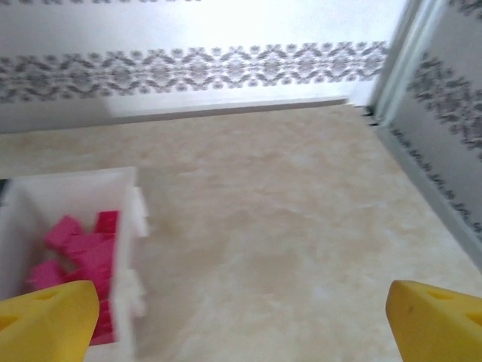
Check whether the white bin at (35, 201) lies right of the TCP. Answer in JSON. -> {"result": false}
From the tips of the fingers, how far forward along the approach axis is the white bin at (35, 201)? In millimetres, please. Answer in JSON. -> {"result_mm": 198}
